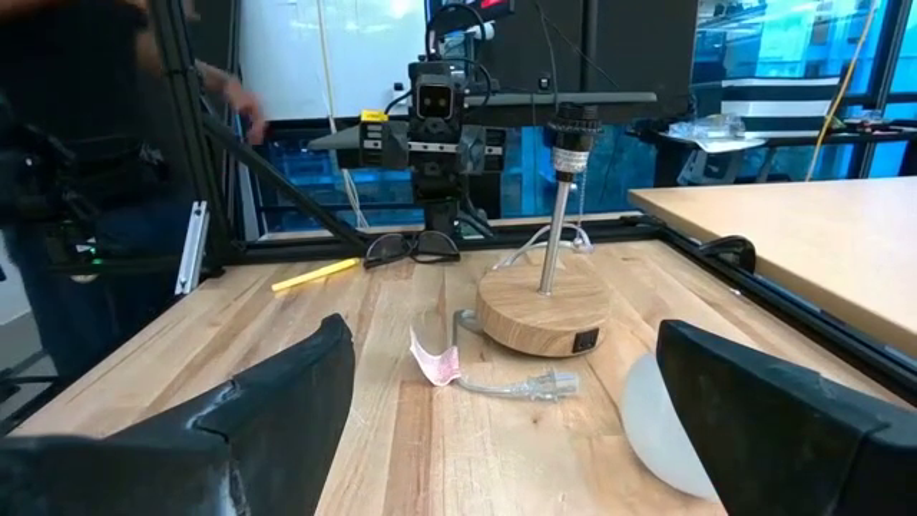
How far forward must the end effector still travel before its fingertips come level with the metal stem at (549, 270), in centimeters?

The axial distance from the jaws to the metal stem at (549, 270) is 35.5 centimeters.

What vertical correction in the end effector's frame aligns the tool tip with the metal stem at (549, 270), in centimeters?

For the arm to point straight at the metal stem at (549, 270), its up/down shift in the end effector's frame is 12.4 centimeters down.

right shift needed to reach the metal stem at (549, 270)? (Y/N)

Y.

